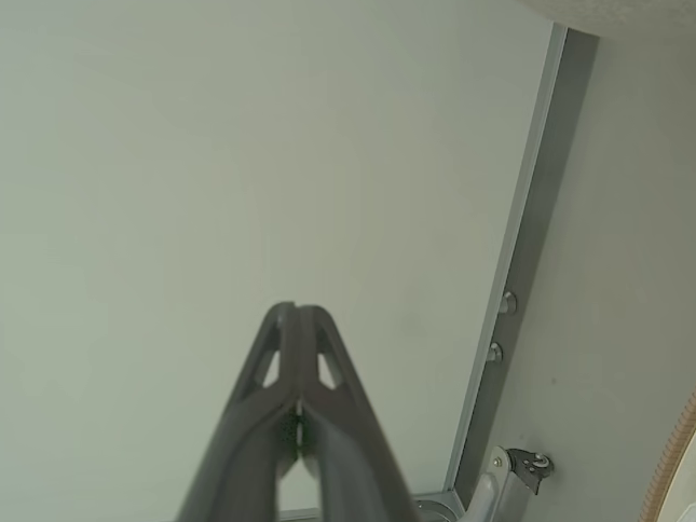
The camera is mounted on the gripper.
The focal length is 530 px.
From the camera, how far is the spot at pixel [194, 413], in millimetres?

808

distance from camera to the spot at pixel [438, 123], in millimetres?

684

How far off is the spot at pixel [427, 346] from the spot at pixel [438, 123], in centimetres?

34.5

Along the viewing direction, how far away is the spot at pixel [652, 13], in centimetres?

25.4

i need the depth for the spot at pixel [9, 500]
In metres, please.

0.809

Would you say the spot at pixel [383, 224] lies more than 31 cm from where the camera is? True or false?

True

